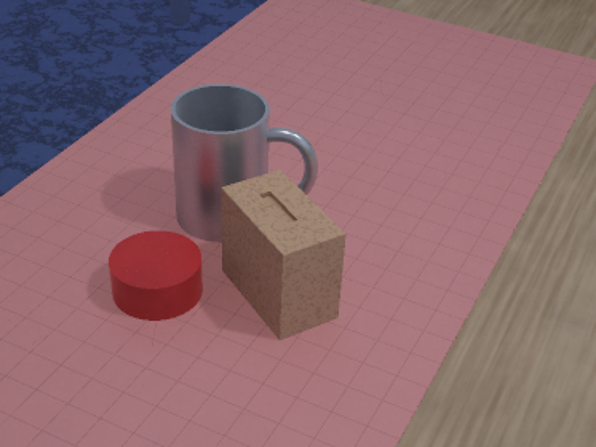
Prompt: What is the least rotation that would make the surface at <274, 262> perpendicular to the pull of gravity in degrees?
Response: 90°

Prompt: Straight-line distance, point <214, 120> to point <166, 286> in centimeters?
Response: 15.4 cm

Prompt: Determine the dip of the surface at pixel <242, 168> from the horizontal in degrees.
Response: 90°

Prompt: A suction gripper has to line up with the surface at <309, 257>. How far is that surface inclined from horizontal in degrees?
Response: 90°

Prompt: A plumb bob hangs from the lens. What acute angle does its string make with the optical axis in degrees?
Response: 53°

